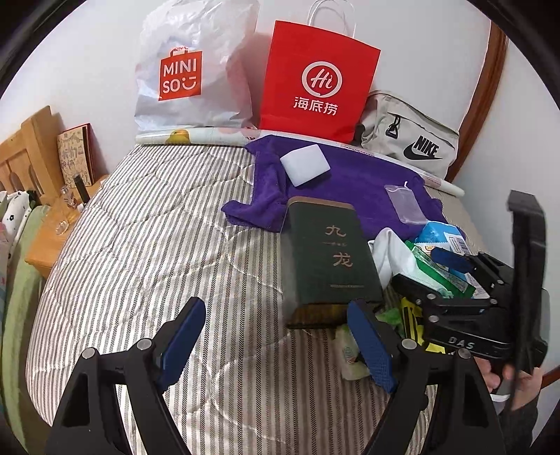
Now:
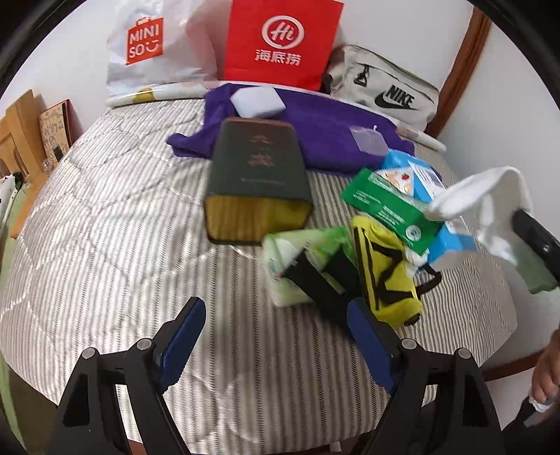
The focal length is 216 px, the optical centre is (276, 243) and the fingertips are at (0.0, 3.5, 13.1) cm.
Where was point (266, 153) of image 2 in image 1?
[344, 250]
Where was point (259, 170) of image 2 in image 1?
[342, 273]
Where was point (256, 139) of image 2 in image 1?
[331, 231]
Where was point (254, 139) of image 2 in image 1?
[329, 230]
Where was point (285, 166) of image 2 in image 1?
[361, 265]
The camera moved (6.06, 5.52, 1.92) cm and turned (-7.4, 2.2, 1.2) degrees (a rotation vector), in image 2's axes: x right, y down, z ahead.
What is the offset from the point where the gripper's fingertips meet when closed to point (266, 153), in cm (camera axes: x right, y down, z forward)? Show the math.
Same point in image 1: (344, 250)
Lens distortion: small
Without the rotation = (344, 250) rotated by (7.4, -2.2, -1.2) degrees = (335, 221)
Shift in x = 335 - 266 = 69 px
Pixels from centre = 335 - 276 = 59 px
Depth = (focal length × move right - pixels from centre × move ahead) / shift = (216 × 6.06 - 59 × 1.92) / 69 = (1308.96 - 113.28) / 69 = 1195.68 / 69 = 17.3 cm
Right of the camera ≈ -0.9 cm
Down from the camera ≈ -7.8 cm
From the fingertips = (right, down, depth) - fingertips = (-0.9, -7.8, 17.3) - (0.0, 3.5, 13.1) = (-0.9, -11.3, 4.2) cm
Between the fingers? no
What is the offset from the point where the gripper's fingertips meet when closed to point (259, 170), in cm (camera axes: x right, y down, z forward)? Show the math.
Same point in image 1: (342, 273)
Lens distortion: small
Without the rotation = (342, 273) rotated by (7.4, -2.2, -1.2) degrees = (333, 243)
Shift in x = 333 - 259 = 74 px
Pixels from centre = 333 - 276 = 57 px
Depth = (focal length × move right - pixels from centre × move ahead) / shift = (216 × 6.06 - 57 × 1.92) / 74 = (1308.96 - 109.44) / 74 = 1199.52 / 74 = 16.2 cm
Right of the camera ≈ -1.3 cm
Down from the camera ≈ -5.7 cm
From the fingertips = (right, down, depth) - fingertips = (-1.3, -5.7, 16.2) - (0.0, 3.5, 13.1) = (-1.3, -9.2, 3.1) cm
Between the fingers? no
